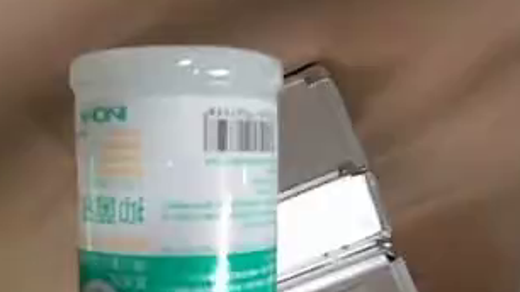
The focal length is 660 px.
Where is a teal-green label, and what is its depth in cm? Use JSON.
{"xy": [150, 291], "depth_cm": 12.7}
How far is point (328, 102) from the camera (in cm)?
55.8
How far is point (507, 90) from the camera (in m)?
0.70
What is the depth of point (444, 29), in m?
0.59
